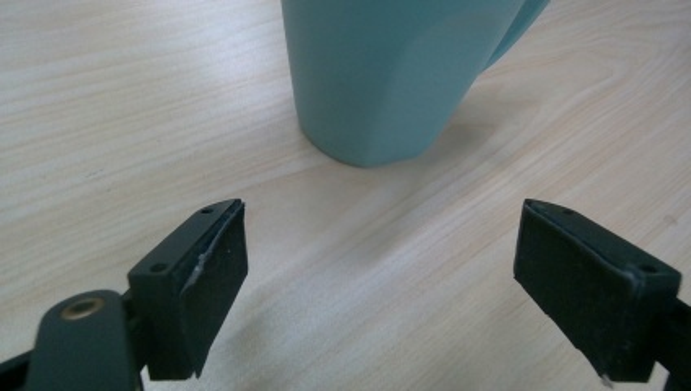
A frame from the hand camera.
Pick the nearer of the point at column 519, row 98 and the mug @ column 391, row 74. the mug @ column 391, row 74
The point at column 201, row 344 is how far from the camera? 7.1 cm
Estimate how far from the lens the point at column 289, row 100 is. 18.0 cm
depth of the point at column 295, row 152 16.3 cm
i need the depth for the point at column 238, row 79 18.3 cm
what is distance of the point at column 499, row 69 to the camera 21.6 cm
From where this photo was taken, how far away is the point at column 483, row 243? 15.0 cm
